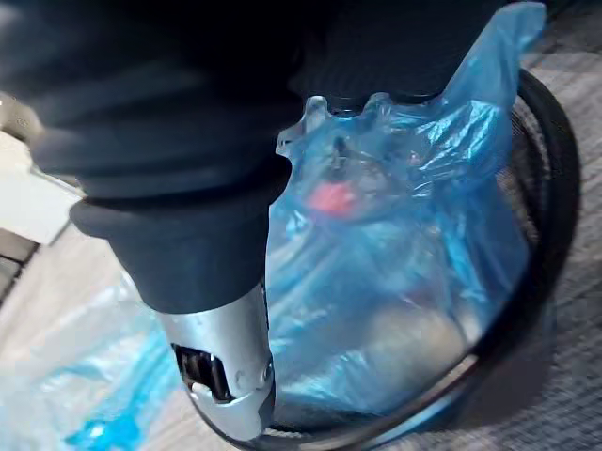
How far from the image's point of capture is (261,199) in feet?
0.21

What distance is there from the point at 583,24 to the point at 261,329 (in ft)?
1.61

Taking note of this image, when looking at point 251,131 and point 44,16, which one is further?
point 251,131

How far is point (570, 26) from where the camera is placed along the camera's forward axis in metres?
0.32

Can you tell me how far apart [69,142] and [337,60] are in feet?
0.19

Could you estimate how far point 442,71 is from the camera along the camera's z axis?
69 millimetres

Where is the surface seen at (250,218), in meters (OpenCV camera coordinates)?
(-0.010, -0.004, 0.064)

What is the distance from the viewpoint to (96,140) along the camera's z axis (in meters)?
0.05

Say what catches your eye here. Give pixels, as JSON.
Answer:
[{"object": "round black mesh bin", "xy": [554, 178]}]

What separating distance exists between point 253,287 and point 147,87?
5.1cm

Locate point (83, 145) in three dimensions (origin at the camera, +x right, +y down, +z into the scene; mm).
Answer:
(-36, -15, 48)

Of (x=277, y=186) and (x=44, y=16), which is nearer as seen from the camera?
(x=44, y=16)

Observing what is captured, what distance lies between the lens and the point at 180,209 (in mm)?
56

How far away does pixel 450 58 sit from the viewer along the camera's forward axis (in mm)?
65

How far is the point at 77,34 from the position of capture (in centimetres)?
3.8

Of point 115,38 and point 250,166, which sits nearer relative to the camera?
point 115,38

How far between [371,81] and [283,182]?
33 mm

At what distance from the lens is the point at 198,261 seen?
64 millimetres
